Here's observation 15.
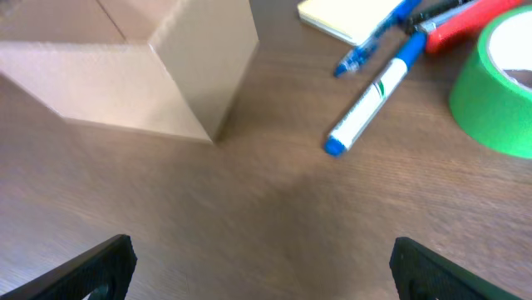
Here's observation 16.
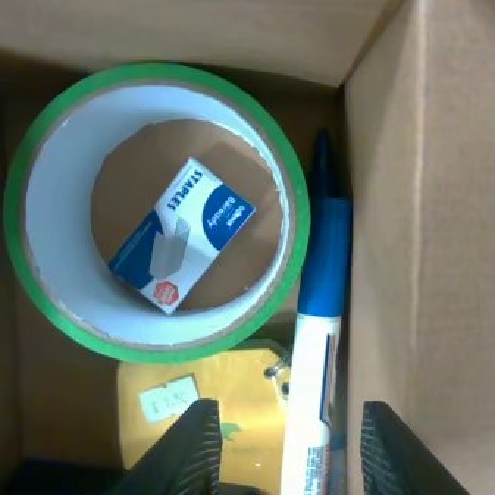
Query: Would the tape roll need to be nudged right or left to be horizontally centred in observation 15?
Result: Left
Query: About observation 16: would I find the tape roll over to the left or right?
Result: Left
